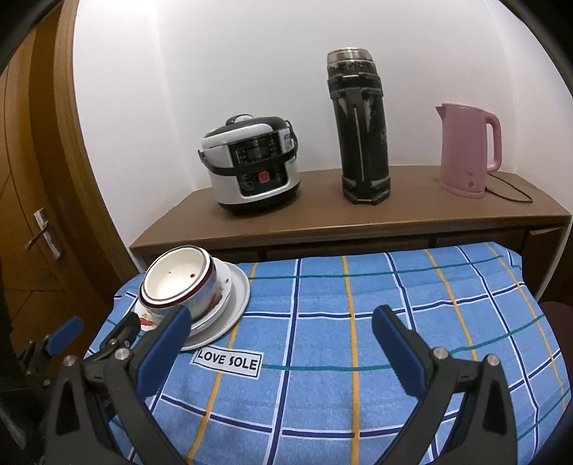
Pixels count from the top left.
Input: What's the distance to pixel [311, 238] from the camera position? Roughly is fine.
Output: 39 centimetres
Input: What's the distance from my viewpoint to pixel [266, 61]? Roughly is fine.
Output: 52 centimetres
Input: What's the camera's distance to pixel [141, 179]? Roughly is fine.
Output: 53 centimetres
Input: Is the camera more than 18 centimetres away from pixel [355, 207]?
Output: yes
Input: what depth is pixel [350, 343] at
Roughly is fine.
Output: 23 centimetres
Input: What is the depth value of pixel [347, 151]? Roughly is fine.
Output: 39 centimetres
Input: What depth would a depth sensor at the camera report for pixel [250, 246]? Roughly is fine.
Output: 43 centimetres
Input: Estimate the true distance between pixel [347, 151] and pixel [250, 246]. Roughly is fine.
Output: 27 centimetres
